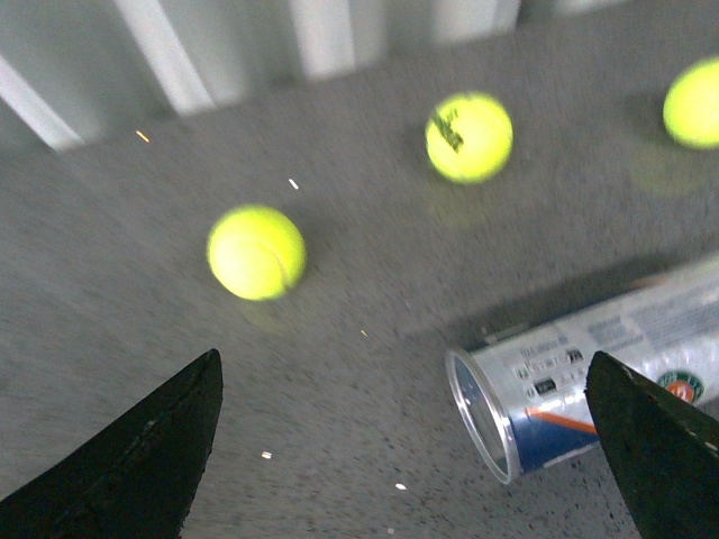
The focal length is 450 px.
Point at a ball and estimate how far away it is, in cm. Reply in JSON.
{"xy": [255, 246], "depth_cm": 30.9}
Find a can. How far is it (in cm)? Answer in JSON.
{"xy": [518, 387], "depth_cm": 22.4}
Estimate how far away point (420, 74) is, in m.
0.481
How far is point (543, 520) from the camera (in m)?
0.258
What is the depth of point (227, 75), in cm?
44.6
